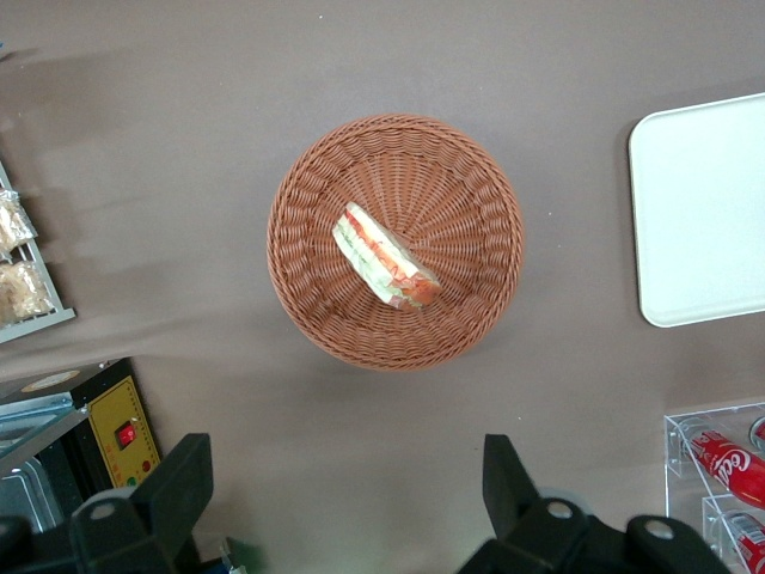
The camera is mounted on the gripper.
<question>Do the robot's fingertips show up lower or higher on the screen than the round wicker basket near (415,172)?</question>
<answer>lower</answer>
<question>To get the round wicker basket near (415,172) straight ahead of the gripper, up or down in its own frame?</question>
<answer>up</answer>
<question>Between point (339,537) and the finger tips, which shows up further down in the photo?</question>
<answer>point (339,537)</answer>
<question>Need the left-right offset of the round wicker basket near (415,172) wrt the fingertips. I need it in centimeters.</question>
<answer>right 5.0 centimeters</answer>
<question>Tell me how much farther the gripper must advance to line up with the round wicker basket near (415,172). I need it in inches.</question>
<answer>16.4 inches</answer>
